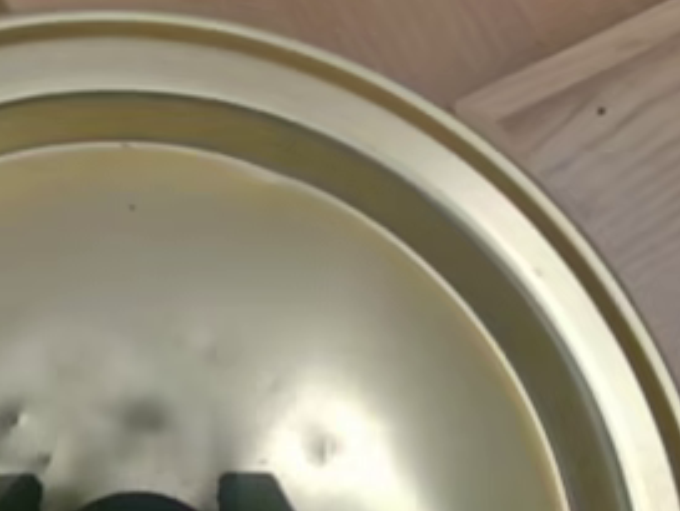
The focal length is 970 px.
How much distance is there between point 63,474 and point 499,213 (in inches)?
3.05

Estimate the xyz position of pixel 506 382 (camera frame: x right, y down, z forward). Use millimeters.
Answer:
(25, 20, 154)

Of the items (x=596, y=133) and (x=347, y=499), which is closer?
(x=347, y=499)

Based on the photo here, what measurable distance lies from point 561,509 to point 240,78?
0.082 m

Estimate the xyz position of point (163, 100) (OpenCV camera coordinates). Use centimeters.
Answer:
(-2.7, -2.4, 14.8)

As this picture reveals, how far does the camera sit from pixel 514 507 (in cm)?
14.8

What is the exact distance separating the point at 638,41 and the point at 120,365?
0.150m

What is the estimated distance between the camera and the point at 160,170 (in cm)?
15.0

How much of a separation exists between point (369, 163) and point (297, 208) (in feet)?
0.044

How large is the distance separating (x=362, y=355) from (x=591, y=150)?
0.112 meters

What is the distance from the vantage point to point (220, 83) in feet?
0.492

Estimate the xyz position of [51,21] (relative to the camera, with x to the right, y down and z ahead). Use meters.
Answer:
(-0.044, -0.035, 0.143)

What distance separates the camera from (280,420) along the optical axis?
141mm

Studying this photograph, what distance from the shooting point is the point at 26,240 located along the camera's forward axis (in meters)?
0.142

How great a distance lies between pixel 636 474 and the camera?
15.1 cm

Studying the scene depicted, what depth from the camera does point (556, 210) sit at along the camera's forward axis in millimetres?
157

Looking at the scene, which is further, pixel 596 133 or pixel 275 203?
pixel 596 133

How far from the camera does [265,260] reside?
15.0 centimetres

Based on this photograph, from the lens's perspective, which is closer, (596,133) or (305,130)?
(305,130)

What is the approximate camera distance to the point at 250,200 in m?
0.152
